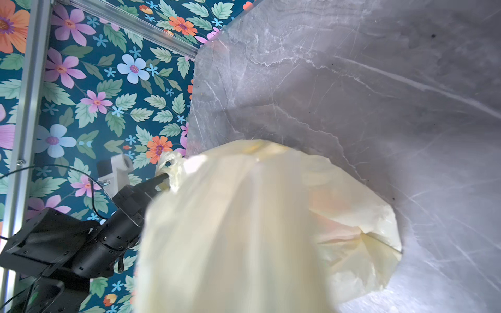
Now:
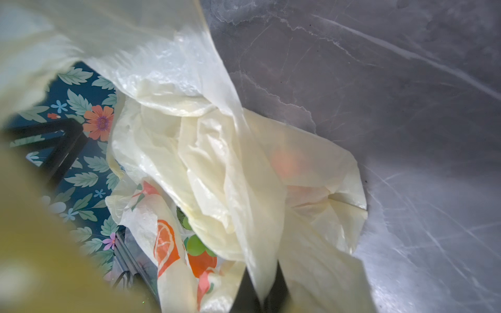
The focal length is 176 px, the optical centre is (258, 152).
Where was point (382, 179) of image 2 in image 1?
[409, 196]
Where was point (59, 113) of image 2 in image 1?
[130, 144]
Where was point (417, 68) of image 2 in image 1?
[432, 98]
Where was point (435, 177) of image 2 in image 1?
[459, 195]
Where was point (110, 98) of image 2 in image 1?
[165, 129]
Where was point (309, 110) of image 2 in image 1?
[336, 136]
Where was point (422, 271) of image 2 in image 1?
[456, 283]
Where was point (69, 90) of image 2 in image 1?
[137, 126]
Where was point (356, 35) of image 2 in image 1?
[374, 72]
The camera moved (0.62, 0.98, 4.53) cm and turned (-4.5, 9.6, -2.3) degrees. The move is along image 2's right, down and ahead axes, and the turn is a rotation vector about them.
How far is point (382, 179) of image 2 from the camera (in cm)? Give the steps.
Same point in image 1: (409, 196)
Lens distortion: small
With the camera's turn undone = (409, 196) rotated by (4.5, -9.6, 2.3) degrees = (361, 182)
Parallax in x = 361 - 382 = -21 px
Pixels from centre = 361 - 258 = 103 px
Depth = (focal length * move right - pixels from centre * move ahead) / parallax = (176 * 0.62 - 103 * 4.53) / (-21) = (109.12 - 466.59) / (-21) = -357.47 / (-21) = 17.0 cm
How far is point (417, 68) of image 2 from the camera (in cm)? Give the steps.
Same point in image 1: (432, 98)
Lens distortion: small, but non-square pixels can throw off triangulation
Depth by eye ≈ 15.4 cm
